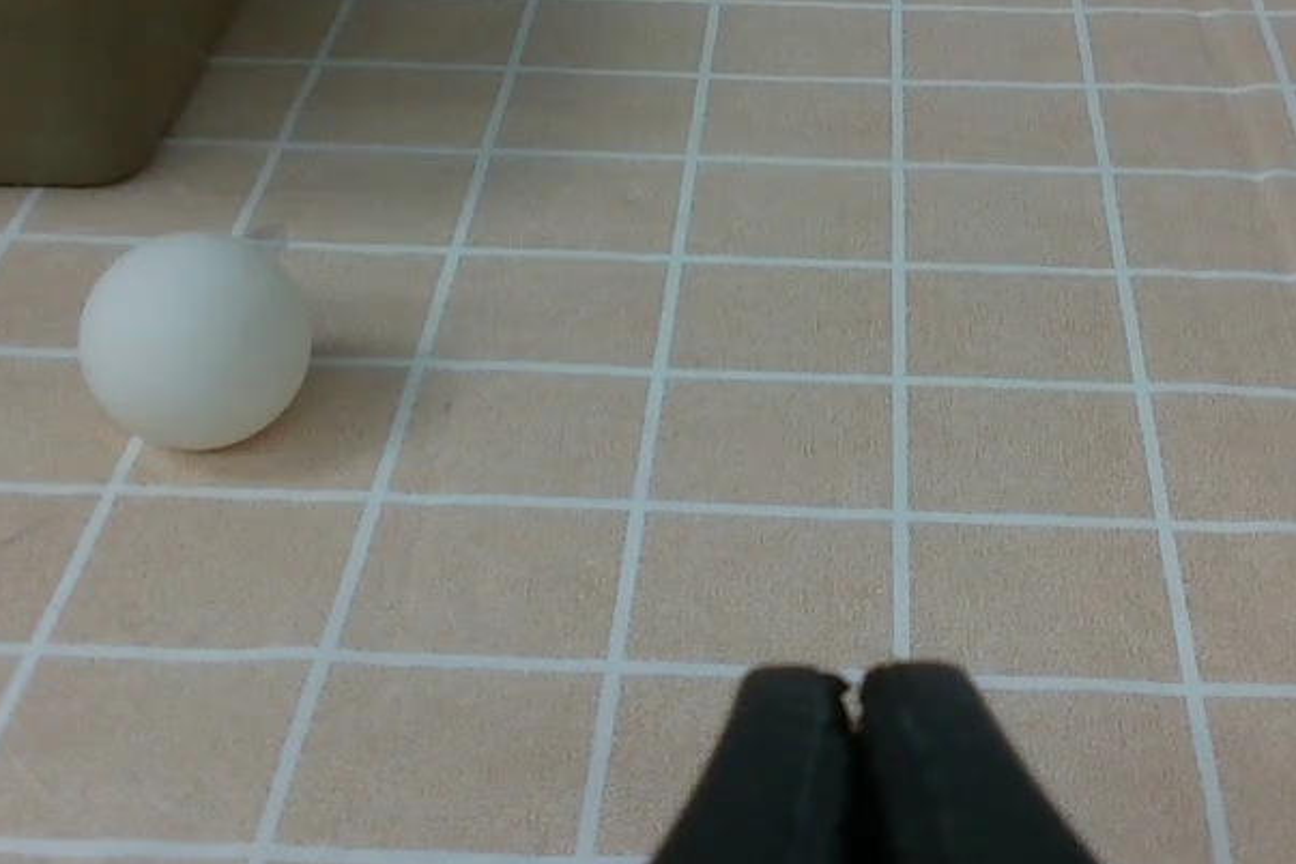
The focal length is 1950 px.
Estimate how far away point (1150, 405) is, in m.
0.381
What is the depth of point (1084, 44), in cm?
49.9
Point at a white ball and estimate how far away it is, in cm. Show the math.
Pixel: (198, 314)
Opposite edges: (80, 342), (310, 342)
Size in pixels = 310 - 80 = 230 px
Real size ≈ 3.9 cm
Distance from the camera = focal length * real size / size in pixels = 1950 * 3.9 / 230 = 33.1 cm
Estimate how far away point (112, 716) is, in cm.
31.3
